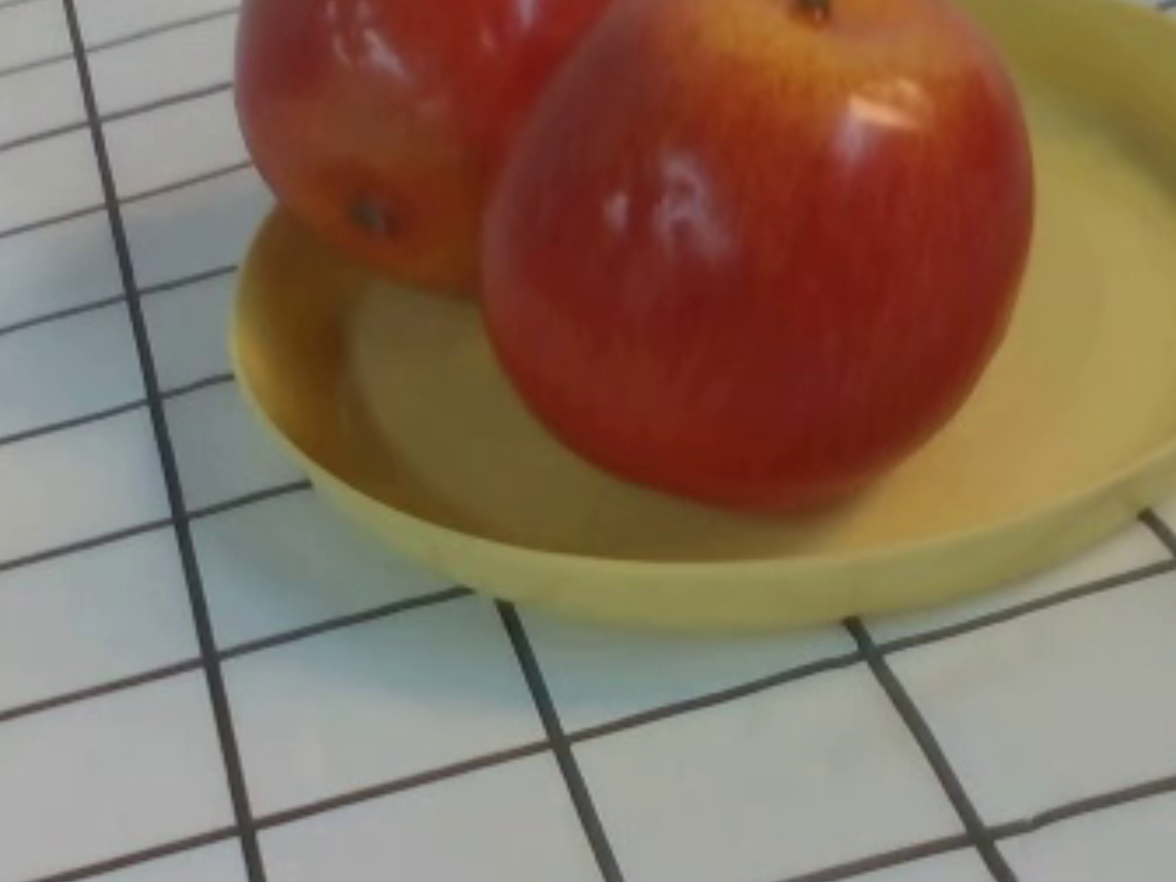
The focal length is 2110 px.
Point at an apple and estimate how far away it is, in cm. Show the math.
Pixel: (764, 211)
Endpoints: (518, 143), (1009, 306)
Apparent span = √((1009 - 518)² + (306 - 143)²) = 517 px
Actual span ≈ 7.5 cm
Distance from the camera = focal length × actual span / apparent span = 2110 × 7.5 / 517 = 30.6 cm
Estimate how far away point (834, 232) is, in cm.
28.7
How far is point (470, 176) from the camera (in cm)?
34.0
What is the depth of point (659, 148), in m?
0.29
